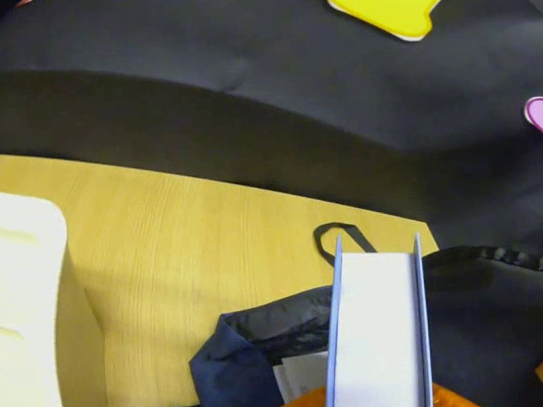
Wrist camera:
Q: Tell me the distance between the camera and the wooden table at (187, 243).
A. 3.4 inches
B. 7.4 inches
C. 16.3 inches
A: C
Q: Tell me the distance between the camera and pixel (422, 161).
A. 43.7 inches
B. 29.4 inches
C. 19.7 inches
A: C
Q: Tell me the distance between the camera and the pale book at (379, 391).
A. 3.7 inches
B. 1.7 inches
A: A
